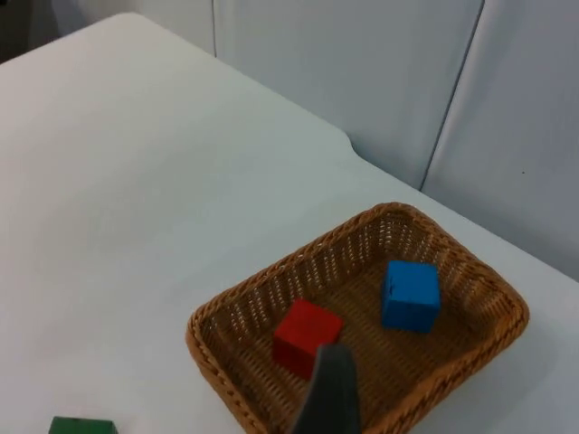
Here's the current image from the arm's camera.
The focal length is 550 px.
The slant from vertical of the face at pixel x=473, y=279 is 18 degrees.
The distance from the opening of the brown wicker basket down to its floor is 55 mm.
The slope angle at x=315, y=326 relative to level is 1 degree.
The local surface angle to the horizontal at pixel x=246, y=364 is 1 degree.
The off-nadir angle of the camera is 43 degrees.
